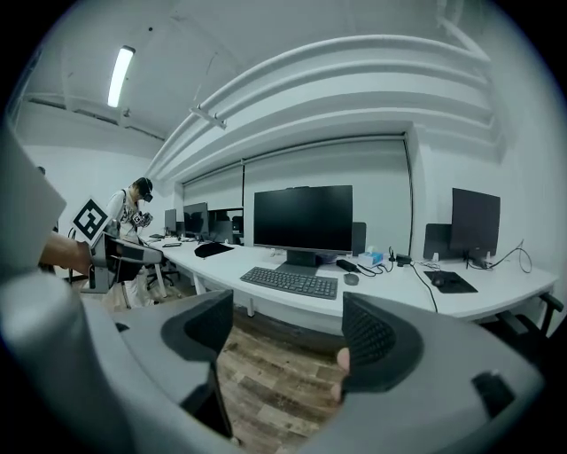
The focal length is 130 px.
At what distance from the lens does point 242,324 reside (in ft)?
3.790

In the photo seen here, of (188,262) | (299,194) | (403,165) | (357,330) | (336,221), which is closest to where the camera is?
(357,330)

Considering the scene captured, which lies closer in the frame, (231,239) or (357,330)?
(357,330)

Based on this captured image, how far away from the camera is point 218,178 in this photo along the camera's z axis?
1897 mm

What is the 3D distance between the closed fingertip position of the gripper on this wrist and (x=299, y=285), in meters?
0.448

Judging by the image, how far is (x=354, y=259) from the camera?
0.835 metres

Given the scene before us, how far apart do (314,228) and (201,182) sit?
2.353m

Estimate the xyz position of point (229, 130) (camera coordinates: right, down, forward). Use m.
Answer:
(-0.666, -1.119, 1.321)

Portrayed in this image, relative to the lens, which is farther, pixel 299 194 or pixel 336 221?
pixel 299 194

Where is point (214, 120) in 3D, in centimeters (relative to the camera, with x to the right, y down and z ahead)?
(-71.2, -106.3, 105.2)

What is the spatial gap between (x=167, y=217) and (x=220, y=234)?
5.315 ft

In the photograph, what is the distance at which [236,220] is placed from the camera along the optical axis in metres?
1.732

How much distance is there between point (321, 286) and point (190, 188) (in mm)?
2951

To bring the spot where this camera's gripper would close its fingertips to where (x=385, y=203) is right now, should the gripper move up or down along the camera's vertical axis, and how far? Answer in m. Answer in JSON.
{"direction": "up", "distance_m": 0.244}

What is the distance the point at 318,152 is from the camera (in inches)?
47.83

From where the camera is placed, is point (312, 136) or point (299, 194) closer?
point (299, 194)

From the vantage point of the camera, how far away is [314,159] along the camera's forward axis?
4.073 feet

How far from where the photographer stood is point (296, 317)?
1.160 meters

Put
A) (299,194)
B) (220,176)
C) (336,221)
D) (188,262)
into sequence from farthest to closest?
(220,176)
(188,262)
(299,194)
(336,221)

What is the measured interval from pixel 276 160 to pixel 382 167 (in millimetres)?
1072

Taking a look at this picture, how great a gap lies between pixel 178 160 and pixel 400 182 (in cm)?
330.3

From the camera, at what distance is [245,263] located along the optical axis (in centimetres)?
82.2

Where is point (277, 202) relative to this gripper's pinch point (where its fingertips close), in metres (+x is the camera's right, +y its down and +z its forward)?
(-0.037, -0.181, 0.629)

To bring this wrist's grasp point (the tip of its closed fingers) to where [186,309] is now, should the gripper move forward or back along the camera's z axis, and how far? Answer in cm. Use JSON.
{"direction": "back", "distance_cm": 5.7}

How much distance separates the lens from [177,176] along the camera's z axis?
7.238ft

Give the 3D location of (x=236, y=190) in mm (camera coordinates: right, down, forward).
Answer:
(-653, -477, 1715)

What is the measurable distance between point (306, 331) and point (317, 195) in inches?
48.11
